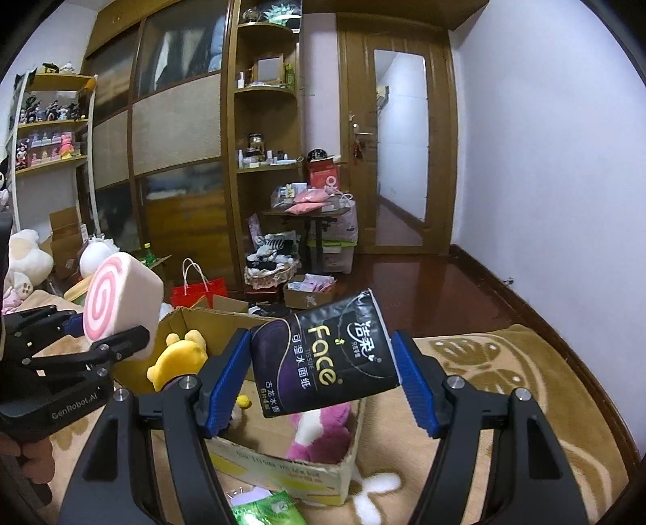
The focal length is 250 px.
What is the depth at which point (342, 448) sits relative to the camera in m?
0.171

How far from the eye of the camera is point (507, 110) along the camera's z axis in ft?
3.053

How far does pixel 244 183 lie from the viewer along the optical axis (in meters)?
1.223

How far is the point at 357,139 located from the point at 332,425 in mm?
1757

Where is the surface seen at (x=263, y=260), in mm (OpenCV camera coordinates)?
(-298, -40, 1244)

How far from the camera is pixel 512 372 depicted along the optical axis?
0.859 ft

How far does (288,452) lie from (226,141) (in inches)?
49.74

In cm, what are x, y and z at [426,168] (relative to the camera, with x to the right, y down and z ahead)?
(79.9, -76.5, 168.1)

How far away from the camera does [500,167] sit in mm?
1154

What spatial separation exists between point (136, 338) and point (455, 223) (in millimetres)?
2108

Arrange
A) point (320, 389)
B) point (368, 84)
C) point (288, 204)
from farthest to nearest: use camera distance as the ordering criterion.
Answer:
point (368, 84)
point (288, 204)
point (320, 389)

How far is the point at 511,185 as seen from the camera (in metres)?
1.077

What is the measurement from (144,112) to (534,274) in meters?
2.344

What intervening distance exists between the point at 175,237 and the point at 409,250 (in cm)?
172.9

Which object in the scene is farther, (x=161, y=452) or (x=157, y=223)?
(x=157, y=223)

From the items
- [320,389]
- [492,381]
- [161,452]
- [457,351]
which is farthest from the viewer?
[457,351]

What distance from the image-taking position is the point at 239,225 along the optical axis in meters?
1.235

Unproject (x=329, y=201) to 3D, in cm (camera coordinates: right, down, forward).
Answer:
(3.2, -29.9, 109.0)

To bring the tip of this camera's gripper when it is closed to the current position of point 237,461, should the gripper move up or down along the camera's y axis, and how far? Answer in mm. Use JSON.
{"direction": "down", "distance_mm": 107}

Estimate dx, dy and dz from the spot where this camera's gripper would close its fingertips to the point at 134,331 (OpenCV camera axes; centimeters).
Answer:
(-13.5, 0.9, 0.7)

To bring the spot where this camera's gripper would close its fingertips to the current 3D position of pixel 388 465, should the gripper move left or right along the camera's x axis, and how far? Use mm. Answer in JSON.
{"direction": "right", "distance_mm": 64}

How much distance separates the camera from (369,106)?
1487 millimetres

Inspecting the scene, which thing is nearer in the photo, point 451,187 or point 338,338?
point 338,338

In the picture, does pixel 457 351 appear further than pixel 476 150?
No

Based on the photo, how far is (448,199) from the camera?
1.723 metres

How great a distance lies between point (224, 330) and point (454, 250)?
1998 mm

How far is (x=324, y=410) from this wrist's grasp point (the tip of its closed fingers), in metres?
0.124
